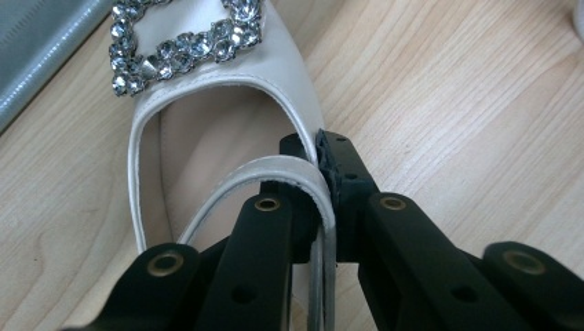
1. Which is at less depth: pixel x=57, y=276 or pixel x=367, y=277?
pixel x=367, y=277
2. Which is at less depth: pixel x=163, y=208 or pixel x=335, y=175?
pixel x=335, y=175
3. Which is at less depth: pixel x=94, y=65 or pixel x=320, y=192?
pixel x=320, y=192
4. Camera-to-pixel x=263, y=141 range (centimetres)? Digits only.
14.4
5. depth of the white shoe at x=207, y=145
Report lengths in centimetres. Digits only.
14.4
6. Quick check: how far is pixel x=335, y=175 from the white shoe at x=207, y=145 (centimetres)? Digits only.
8.0
7. Judging from the image, how far is pixel x=320, y=192 from pixel x=57, y=276 (centimetres)? Digits only.
14.4
